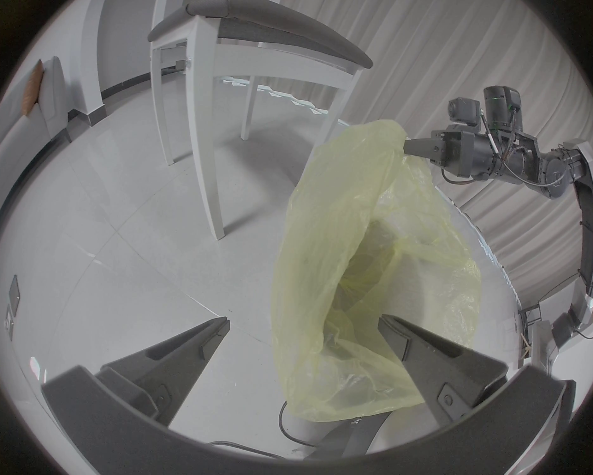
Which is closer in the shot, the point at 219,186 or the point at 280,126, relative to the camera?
the point at 219,186

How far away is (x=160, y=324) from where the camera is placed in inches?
10.46

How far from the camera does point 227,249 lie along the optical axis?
1.313ft

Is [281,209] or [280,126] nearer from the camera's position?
[281,209]

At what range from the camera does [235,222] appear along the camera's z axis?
443mm

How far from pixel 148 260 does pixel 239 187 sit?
340 mm

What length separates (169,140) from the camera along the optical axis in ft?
1.747

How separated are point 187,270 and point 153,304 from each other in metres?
0.114

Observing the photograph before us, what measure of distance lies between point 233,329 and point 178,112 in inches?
43.19

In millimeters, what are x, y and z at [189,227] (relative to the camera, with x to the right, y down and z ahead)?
(-288, -27, 394)

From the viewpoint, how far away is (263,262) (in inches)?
16.27

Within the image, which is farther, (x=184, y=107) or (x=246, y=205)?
(x=184, y=107)

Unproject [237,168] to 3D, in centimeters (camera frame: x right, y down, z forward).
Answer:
(-21.4, -25.0, 55.0)

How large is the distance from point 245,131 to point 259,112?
1.273ft

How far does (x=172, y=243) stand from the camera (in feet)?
1.180

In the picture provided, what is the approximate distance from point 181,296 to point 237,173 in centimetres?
42.8

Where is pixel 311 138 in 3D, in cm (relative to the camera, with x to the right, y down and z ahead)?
(8.3, -55.1, 83.1)

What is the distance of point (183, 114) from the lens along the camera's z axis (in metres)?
0.656

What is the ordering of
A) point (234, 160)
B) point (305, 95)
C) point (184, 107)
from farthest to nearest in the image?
point (305, 95) > point (184, 107) > point (234, 160)

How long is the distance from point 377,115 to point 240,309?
1.501m

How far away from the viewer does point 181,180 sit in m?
0.454

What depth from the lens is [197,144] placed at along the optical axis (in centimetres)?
18.7

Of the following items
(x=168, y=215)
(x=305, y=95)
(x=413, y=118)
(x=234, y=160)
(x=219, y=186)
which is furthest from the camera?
(x=305, y=95)
